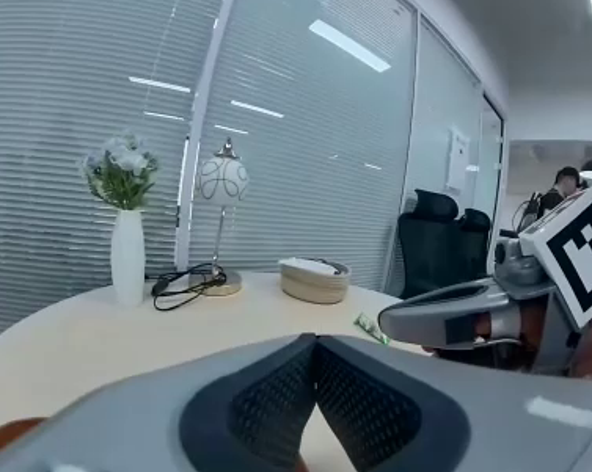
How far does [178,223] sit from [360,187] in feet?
2.609

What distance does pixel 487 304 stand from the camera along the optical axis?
0.428 feet

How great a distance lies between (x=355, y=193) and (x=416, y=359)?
105.0cm

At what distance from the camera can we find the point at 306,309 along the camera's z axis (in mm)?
586

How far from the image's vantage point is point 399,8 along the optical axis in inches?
39.74

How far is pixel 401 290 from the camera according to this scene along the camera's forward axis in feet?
4.593

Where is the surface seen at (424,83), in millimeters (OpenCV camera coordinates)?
(810, -965, 1206)

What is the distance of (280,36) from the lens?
0.748 meters

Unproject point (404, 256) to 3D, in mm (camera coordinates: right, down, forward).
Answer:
(580, 115, 1196)

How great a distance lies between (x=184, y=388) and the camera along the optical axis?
67 mm

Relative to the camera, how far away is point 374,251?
3.983 feet

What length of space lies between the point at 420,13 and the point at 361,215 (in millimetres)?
1497

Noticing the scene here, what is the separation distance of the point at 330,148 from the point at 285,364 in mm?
984

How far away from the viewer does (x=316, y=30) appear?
2.651 feet

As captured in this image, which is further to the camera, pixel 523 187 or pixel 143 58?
pixel 523 187

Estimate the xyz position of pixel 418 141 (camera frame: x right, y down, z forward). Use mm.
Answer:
(732, -563, 1247)

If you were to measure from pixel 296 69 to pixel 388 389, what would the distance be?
40.49 inches

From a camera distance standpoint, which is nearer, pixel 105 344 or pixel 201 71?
pixel 105 344

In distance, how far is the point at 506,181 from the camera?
225.5 cm

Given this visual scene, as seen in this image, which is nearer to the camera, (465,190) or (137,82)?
(137,82)

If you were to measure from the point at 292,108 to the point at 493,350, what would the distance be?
0.930 m

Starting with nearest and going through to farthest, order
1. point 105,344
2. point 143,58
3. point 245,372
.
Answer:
point 245,372 → point 105,344 → point 143,58

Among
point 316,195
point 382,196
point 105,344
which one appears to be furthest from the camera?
point 382,196
